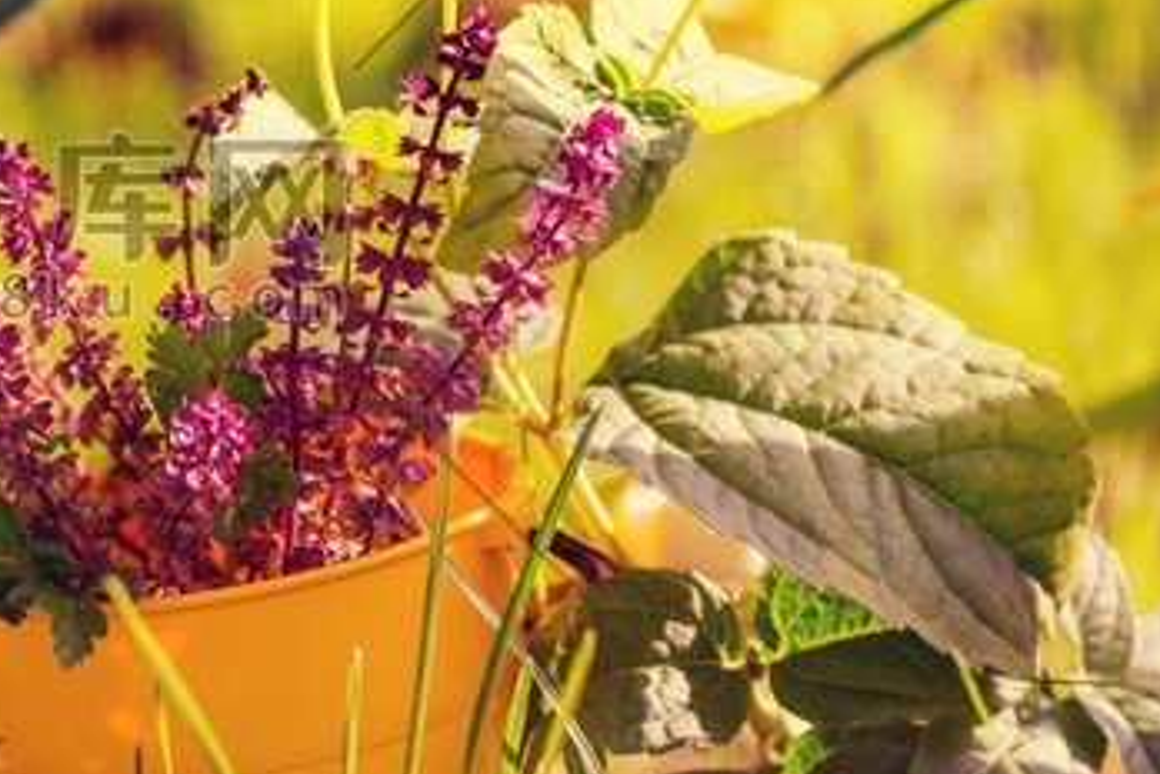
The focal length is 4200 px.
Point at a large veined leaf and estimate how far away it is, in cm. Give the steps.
Location: (855, 442)
Endpoints: (648, 328), (1061, 562)
Size in the image = √((1061 - 648)² + (562 - 328)²) = 475 px
True size ≈ 9.3 cm
Distance = focal length × true size / size in the image = 4200 × 9.3 / 475 = 82.2 cm
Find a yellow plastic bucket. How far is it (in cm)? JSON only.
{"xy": [268, 742], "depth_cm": 82.7}
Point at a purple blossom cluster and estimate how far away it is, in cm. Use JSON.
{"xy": [218, 375], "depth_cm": 84.7}
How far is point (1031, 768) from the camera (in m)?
0.844
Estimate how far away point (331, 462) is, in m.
0.842
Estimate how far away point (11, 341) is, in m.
0.827
